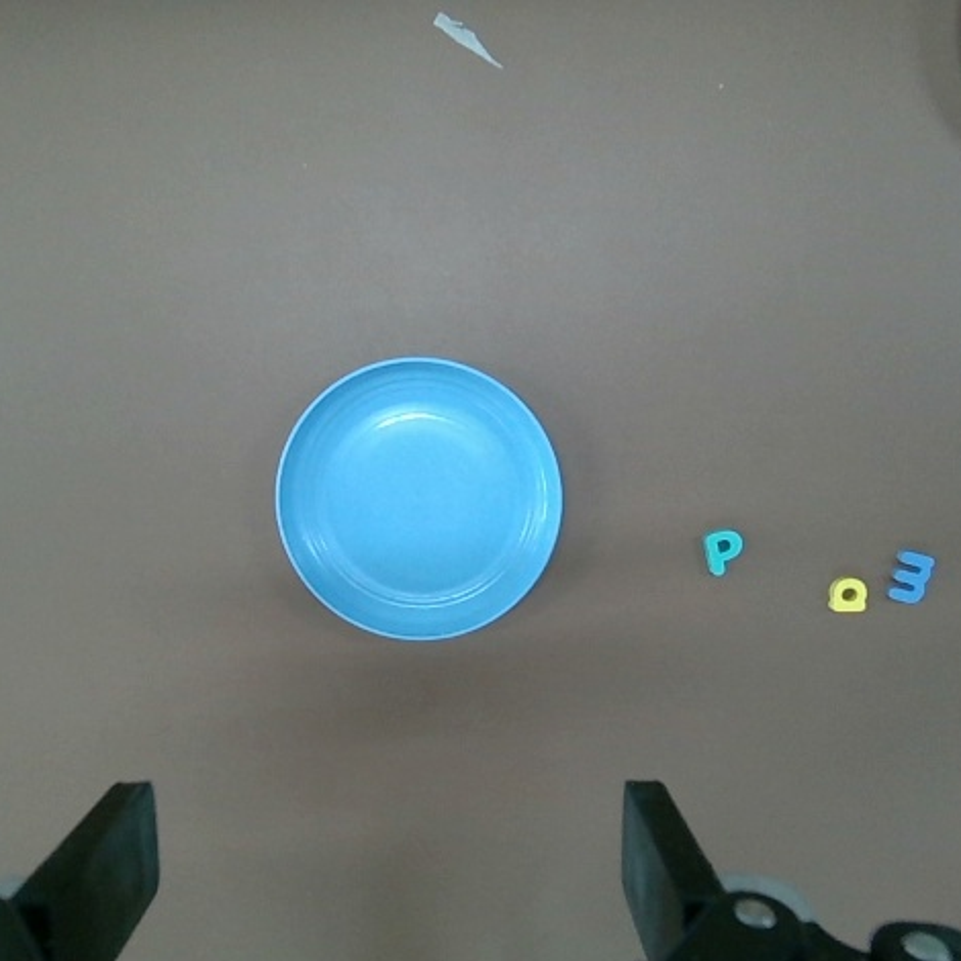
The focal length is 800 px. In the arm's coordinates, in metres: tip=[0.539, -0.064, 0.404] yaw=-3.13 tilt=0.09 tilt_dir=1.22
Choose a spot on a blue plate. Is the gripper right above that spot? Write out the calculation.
Blue plate: pixel (422, 495)
Spot straight below the gripper: (445, 489)
Gap right in the picture ~ -0.016 m
Gap up in the picture ~ -0.005 m
Picture right, in the arm's axes = (cos(yaw), sin(yaw)) = (cos(-3.13), sin(-3.13)) = (-1.000, -0.012)
Picture up, in the arm's axes = (-sin(yaw), cos(yaw)) = (0.012, -1.000)
Move = gap right * picture right + gap up * picture up = -0.016 * (-1.000, -0.012) + (-0.005) * (0.012, -1.000) = (0.016, 0.005) m
New position = tip + move = (0.539, -0.064) + (0.016, 0.005) = (0.555, -0.059) m
Distance to move = sqrt(0.016**2 + 0.005**2) = 0.017 m
Lined up (within 0.02 m)? 0.017 < 0.02, so yes
